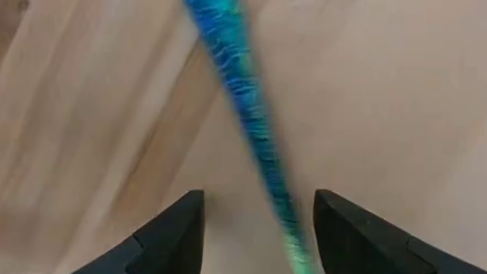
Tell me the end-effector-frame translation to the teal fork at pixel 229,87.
left 11mm, then up 34mm, then forward 13mm

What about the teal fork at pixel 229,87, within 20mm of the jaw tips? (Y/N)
N

